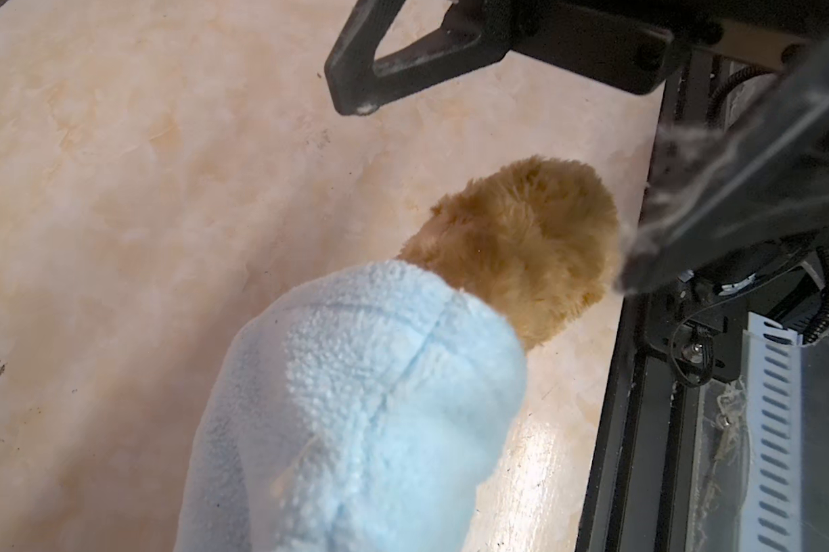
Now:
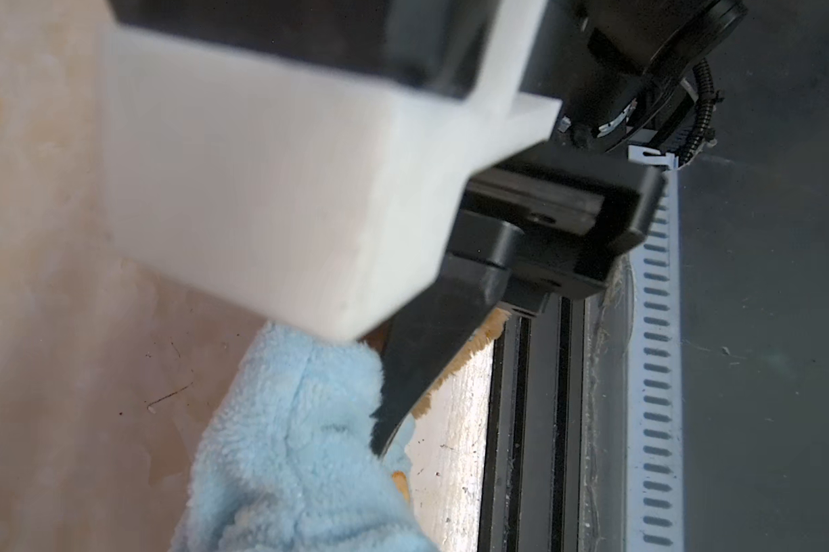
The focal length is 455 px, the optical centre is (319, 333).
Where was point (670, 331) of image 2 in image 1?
[790, 508]
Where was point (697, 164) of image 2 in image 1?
[823, 347]
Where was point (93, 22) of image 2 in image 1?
[268, 97]
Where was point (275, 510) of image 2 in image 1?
moved
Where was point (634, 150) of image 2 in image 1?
[754, 317]
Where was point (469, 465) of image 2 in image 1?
out of view
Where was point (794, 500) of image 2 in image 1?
out of view
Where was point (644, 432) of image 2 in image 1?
out of view
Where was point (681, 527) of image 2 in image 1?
out of view
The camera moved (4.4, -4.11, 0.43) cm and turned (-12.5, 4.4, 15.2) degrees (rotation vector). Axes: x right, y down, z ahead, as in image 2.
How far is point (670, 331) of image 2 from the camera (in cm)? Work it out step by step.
Same point in image 1: (790, 508)
Lens distortion: small, but non-square pixels can throw off triangulation
Depth by eye ≈ 33.1 cm
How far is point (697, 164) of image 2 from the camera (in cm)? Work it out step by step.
Same point in image 1: (823, 347)
Lens distortion: small, but non-square pixels can throw off triangulation
Depth by eye ≈ 36.2 cm
